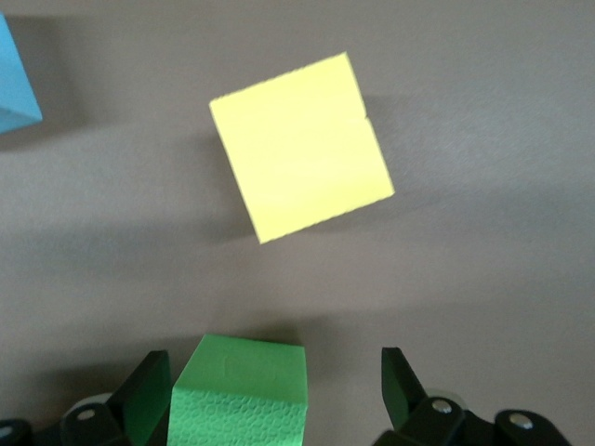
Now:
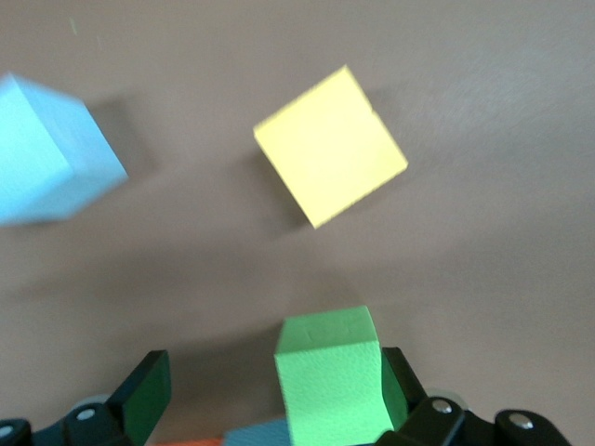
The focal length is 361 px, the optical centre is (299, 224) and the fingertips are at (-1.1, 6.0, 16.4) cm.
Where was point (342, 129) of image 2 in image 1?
[323, 127]
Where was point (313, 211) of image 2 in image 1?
[264, 221]
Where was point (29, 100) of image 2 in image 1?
out of view
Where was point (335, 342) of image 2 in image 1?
[254, 389]
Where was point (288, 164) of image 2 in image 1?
[244, 155]
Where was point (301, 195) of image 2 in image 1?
[253, 198]
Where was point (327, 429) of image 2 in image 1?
out of view
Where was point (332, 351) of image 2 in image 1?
[247, 402]
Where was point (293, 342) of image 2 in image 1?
[203, 373]
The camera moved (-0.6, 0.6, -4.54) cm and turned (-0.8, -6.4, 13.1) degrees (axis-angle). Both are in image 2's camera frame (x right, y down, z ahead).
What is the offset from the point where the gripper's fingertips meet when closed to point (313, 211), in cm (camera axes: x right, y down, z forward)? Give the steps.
Same point in image 1: (264, 221)
Lens distortion: small
With the camera's turn undone = (264, 221) rotated by (0.8, 6.4, -13.1) degrees = (304, 219)
Parallax in x = 304 − 313 = -9 px, too small to triangulate
Depth ≈ 19.8 cm
Right of the camera = (x − centre x) × depth ÷ focal length = (313 − 299) × 19.8 ÷ 361 = 0.8 cm
Down from the camera = (y − centre y) × depth ÷ focal length = (211 − 224) × 19.8 ÷ 361 = -0.7 cm
Offset = (right, down, depth) − fingertips = (0.8, -0.7, 19.8) − (-1.1, 6.0, 16.4) = (1.9, -6.7, 3.4) cm
Between the fingers? no
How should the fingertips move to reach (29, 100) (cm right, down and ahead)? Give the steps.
Same point in image 1: out of view, so can't triangulate
Depth ≈ 19.7 cm
Right of the camera ≈ -14.9 cm
Down from the camera ≈ -6.8 cm
Offset = (right, down, depth) − fingertips = (-14.9, -6.8, 19.7) − (-1.1, 6.0, 16.4) = (-13.8, -12.8, 3.3) cm
Between the fingers? no
